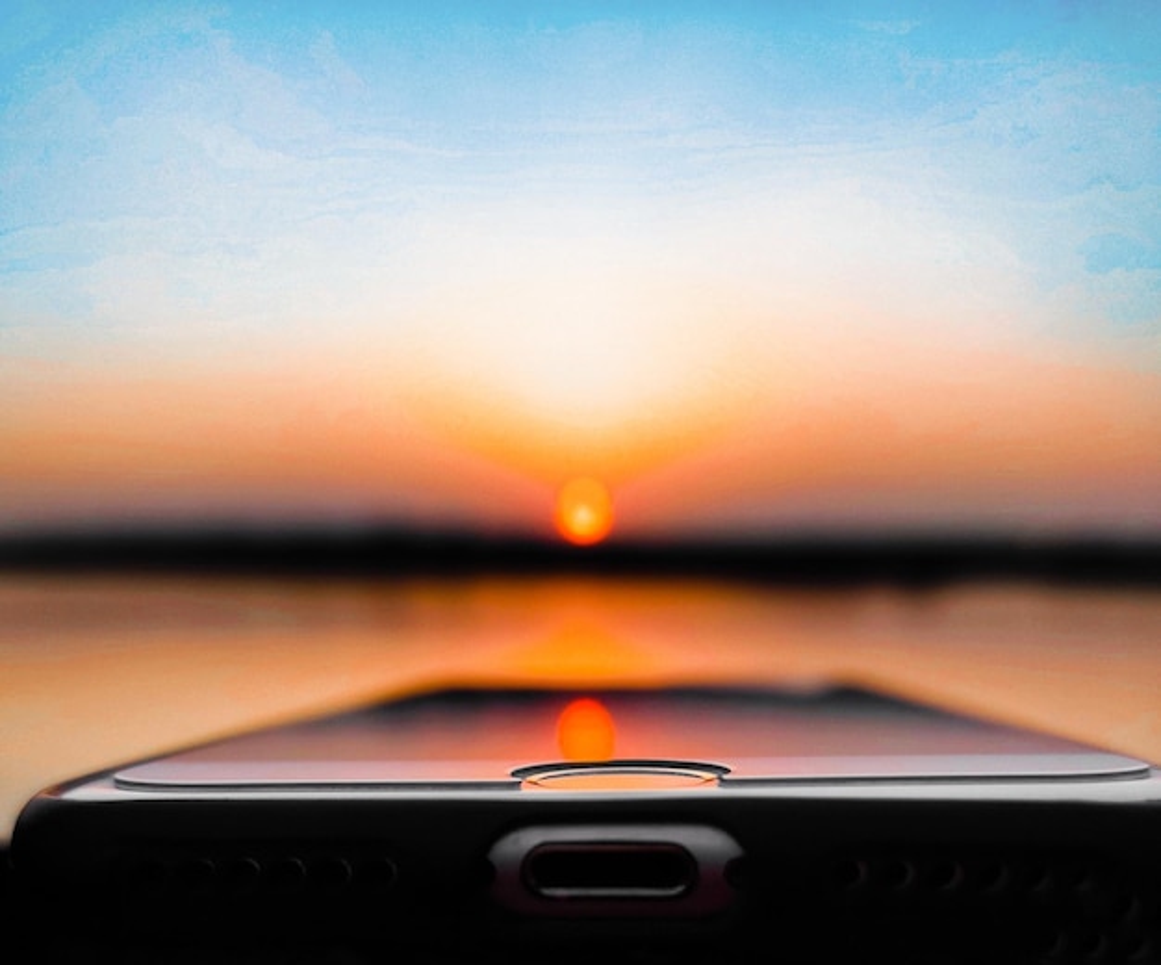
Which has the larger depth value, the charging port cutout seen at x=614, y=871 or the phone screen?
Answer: phone screen
